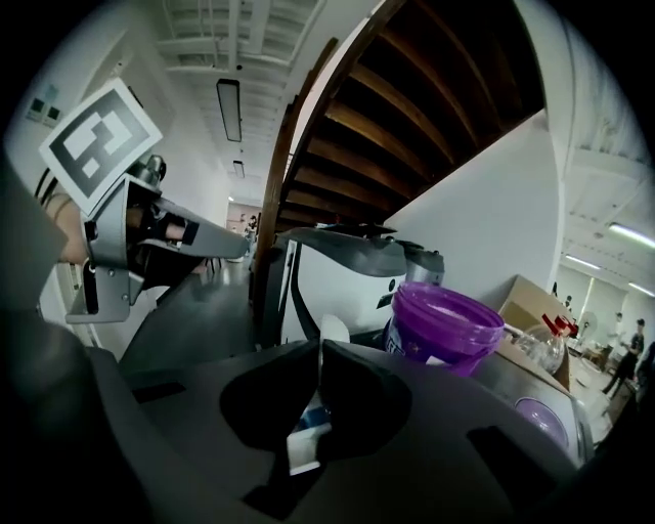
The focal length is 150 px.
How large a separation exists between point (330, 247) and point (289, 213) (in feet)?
4.135

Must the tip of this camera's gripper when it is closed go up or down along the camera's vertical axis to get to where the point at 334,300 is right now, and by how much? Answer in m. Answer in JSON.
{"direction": "down", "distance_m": 0.062}

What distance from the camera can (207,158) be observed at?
2.198 metres

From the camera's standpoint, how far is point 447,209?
1130 millimetres

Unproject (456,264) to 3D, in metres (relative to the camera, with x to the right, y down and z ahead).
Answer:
(1.142, -0.012, 1.091)

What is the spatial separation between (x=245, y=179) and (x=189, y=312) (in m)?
3.757

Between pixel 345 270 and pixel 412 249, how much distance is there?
2.453 feet

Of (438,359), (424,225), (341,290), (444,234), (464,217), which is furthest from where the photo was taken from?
(424,225)

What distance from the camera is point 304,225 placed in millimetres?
1849

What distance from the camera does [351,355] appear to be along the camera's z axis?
7.7 cm

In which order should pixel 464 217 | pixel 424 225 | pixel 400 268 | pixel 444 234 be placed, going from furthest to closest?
1. pixel 424 225
2. pixel 444 234
3. pixel 464 217
4. pixel 400 268

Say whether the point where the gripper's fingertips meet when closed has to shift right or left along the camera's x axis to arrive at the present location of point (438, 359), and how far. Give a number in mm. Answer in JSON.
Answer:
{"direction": "right", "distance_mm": 134}

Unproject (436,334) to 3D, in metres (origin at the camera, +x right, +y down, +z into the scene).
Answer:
(0.118, 0.072, 0.134)

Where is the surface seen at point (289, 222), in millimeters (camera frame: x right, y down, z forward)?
(-414, -511, 1755)

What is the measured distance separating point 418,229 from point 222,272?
11.097ft

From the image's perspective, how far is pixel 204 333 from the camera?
1213 mm

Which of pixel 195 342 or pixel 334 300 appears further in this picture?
pixel 195 342

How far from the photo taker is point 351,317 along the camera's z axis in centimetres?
50.0

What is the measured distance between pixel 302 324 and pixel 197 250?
0.526 m

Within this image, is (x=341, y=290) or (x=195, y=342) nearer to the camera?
(x=341, y=290)

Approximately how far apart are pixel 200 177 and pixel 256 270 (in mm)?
2464

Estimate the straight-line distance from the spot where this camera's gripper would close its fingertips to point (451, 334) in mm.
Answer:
139

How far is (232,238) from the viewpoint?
0.137 metres

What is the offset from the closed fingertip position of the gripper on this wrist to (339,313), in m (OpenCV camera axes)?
(0.057, 0.107, 0.396)

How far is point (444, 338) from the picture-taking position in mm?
128

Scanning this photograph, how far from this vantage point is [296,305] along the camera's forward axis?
1.975ft

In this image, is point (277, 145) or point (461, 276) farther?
point (277, 145)
